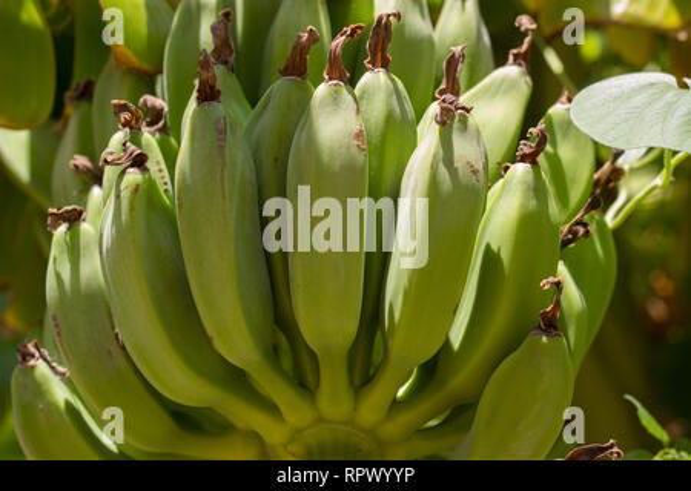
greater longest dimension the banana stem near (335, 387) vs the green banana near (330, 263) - The green banana.
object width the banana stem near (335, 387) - 1.5 centimeters.
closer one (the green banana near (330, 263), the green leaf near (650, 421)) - The green banana.
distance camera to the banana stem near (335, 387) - 63.9 centimeters.
